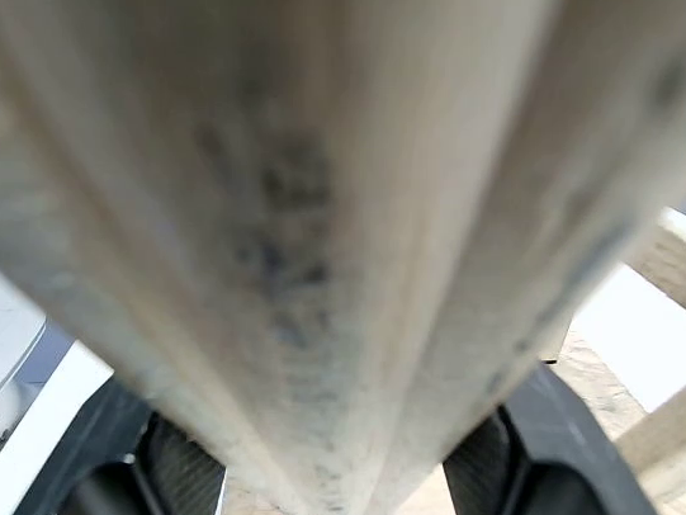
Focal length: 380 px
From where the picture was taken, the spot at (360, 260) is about 4.1 centimeters away.
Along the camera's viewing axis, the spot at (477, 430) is 6.5 centimeters out.
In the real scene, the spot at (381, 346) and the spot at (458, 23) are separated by 3.6 centimeters, point to point.
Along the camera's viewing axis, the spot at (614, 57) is 3.3 centimeters out.
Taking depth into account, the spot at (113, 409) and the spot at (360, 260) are 4.9 centimeters apart.
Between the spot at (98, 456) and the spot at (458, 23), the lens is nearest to the spot at (458, 23).
